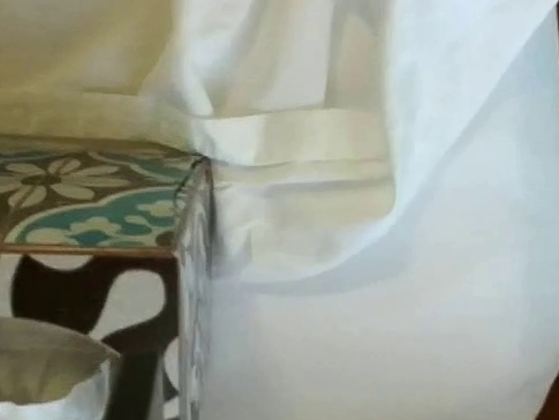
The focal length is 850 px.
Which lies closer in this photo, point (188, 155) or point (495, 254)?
point (188, 155)

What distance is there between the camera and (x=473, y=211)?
0.400 meters

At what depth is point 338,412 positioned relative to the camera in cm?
41.7

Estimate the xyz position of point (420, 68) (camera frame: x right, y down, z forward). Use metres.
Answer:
(0.055, -0.055, 0.340)

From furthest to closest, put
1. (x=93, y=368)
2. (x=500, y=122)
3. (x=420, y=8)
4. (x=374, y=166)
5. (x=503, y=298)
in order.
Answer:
(x=503, y=298)
(x=500, y=122)
(x=374, y=166)
(x=420, y=8)
(x=93, y=368)

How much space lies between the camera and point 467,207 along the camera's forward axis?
0.399 metres

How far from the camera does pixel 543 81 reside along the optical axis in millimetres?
410

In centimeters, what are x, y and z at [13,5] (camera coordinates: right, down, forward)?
(-11.2, -8.6, 35.7)

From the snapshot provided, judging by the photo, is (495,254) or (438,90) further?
(495,254)

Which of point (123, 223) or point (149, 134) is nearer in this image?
point (123, 223)

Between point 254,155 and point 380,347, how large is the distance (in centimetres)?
11.9

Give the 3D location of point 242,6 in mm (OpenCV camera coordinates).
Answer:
(-15, -81, 346)

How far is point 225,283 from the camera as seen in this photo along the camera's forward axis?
1.262ft

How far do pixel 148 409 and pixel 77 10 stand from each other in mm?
262

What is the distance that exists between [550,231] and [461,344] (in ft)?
0.234

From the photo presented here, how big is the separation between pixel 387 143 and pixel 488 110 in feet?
0.229

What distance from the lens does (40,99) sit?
358 millimetres

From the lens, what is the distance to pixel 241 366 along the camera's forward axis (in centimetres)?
40.3

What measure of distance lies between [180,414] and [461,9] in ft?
0.632

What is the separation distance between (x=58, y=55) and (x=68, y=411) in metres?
0.165

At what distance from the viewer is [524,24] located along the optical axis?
36.4 cm

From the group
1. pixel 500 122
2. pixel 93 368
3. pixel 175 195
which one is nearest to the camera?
pixel 93 368

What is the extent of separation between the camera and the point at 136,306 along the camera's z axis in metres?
0.251
